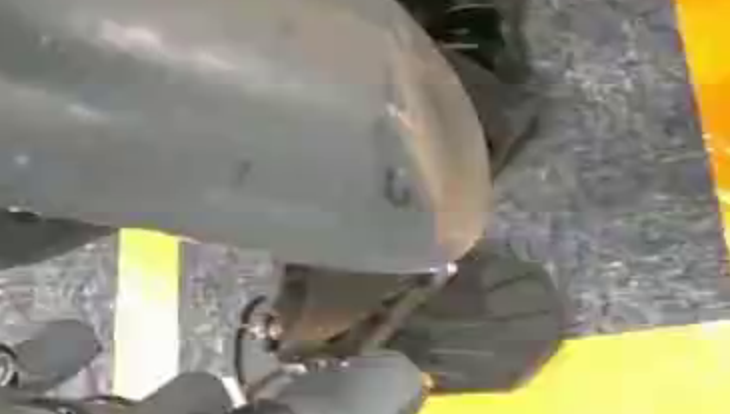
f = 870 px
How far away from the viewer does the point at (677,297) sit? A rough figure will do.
63 cm
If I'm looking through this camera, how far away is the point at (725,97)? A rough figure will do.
67 cm
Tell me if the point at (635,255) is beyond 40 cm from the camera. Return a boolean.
True
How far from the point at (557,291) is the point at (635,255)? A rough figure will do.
6 cm
